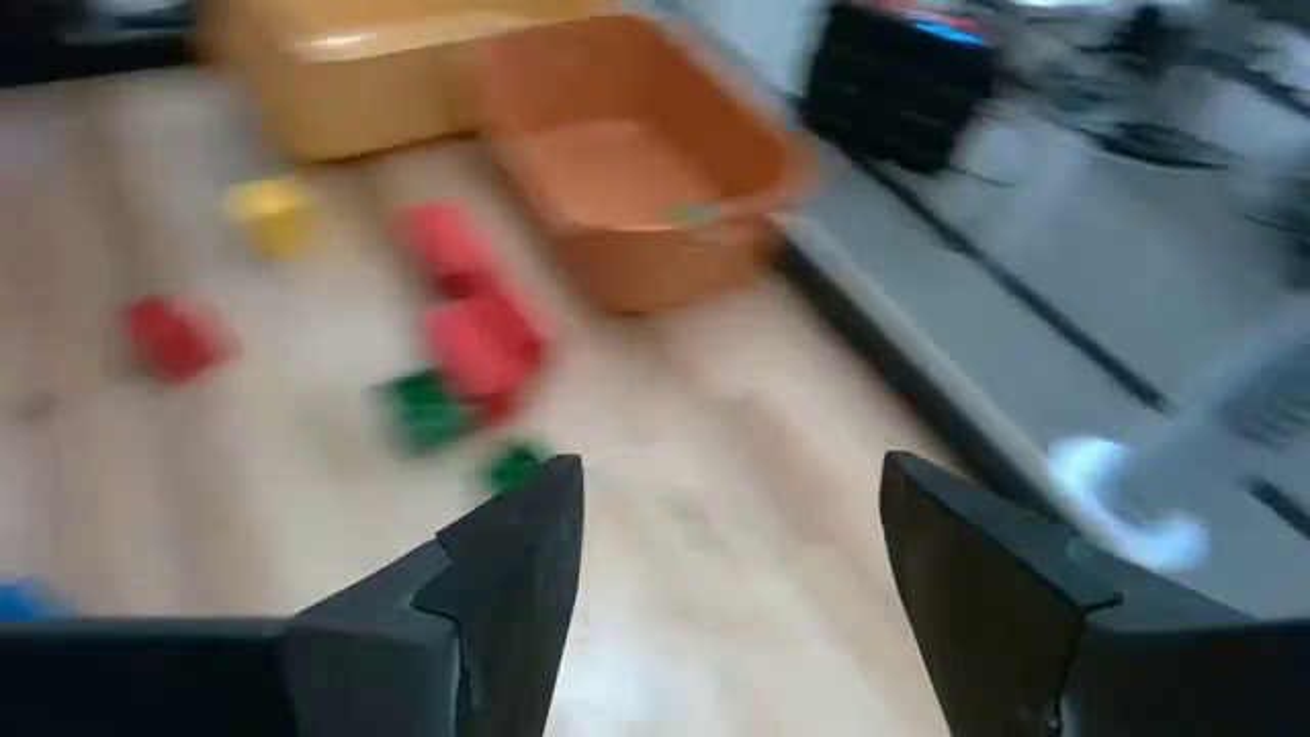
**Question:** In a horizontally flipped copy of this photo, which side of the red block located at (175, 336) would the green block located at (430, 416) be on: right or left?
**Answer:** left

**Question:** If a robot used the green block located at (430, 416)'s position as its estimate of where the red block located at (175, 336) is, which way would that estimate be off in the image, left or right?
**Answer:** right

